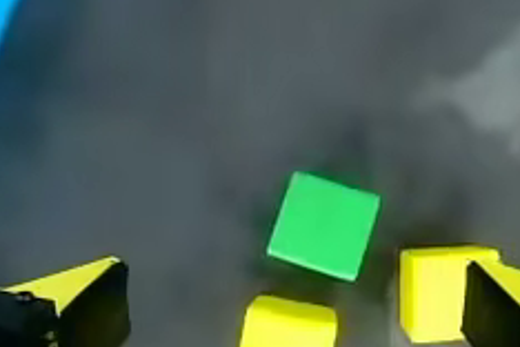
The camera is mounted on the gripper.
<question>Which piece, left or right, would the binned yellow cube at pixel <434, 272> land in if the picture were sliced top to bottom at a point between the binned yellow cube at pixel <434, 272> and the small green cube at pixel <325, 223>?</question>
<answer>right</answer>
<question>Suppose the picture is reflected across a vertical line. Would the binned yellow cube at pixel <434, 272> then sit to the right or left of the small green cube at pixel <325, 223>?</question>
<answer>left</answer>
